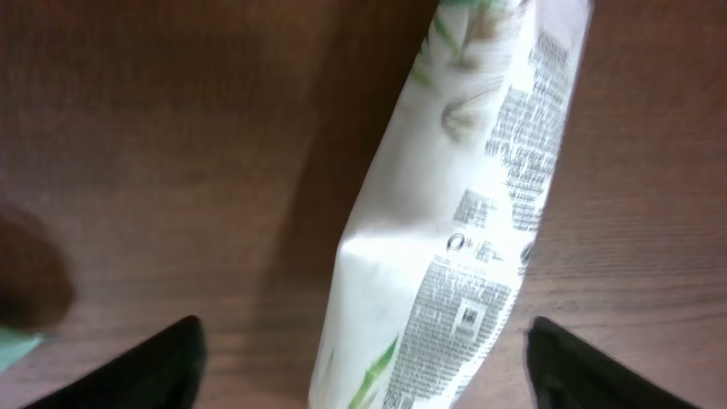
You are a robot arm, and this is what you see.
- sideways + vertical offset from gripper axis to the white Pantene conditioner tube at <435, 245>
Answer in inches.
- Right 0.8 inches, up 0.9 inches.
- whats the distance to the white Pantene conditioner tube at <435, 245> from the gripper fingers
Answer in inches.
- 1.2 inches.
